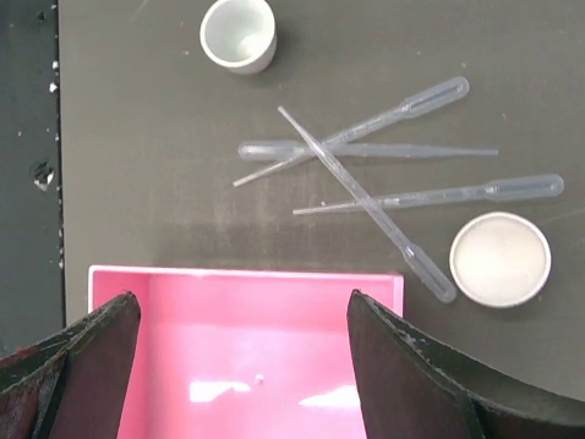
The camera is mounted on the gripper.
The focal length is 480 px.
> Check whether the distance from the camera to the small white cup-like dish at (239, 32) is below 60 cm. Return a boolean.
True
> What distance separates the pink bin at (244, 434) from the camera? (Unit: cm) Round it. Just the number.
31
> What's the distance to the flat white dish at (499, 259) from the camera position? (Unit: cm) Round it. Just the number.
28
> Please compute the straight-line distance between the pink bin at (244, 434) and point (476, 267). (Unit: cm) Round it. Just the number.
18
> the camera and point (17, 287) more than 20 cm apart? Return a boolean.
True
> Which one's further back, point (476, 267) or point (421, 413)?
point (476, 267)
